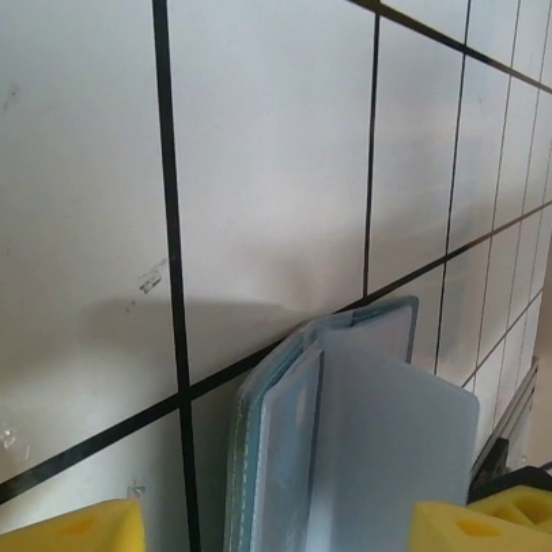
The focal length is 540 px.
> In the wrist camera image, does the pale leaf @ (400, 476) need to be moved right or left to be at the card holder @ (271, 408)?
left
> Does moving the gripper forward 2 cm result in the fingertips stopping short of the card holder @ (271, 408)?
yes
